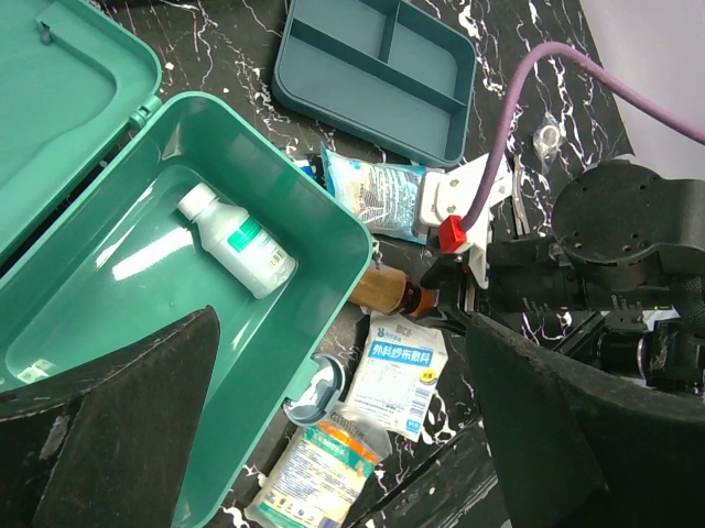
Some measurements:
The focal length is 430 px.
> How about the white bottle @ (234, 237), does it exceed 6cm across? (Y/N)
N
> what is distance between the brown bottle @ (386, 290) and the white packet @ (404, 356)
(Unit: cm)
Approximately 7.8cm
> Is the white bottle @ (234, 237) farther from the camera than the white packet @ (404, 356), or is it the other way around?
The white packet
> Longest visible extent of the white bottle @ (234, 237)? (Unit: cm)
Approximately 9.9cm
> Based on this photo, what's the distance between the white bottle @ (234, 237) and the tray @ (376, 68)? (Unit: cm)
Approximately 24.2cm
